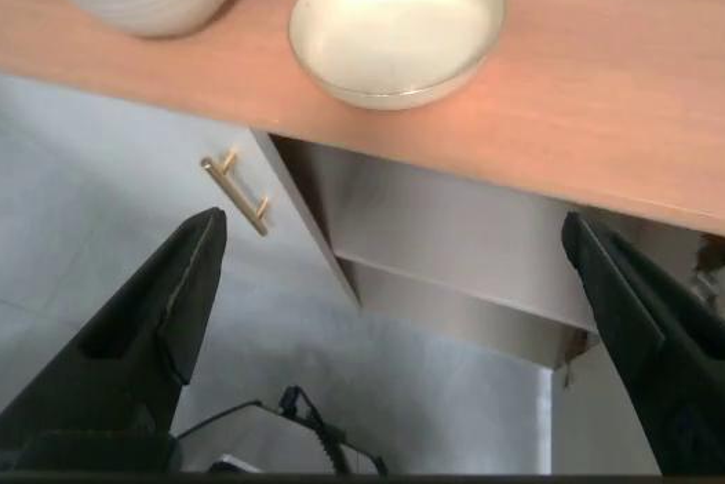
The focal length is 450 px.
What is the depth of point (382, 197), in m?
0.650
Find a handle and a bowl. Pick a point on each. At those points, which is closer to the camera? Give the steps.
Handle: pixel (218, 171), depth ≈ 42.5 cm
Bowl: pixel (389, 43), depth ≈ 33.0 cm
Comparison: 33.0 < 42.5
Closer: bowl
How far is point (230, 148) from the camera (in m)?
0.412
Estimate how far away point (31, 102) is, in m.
0.485
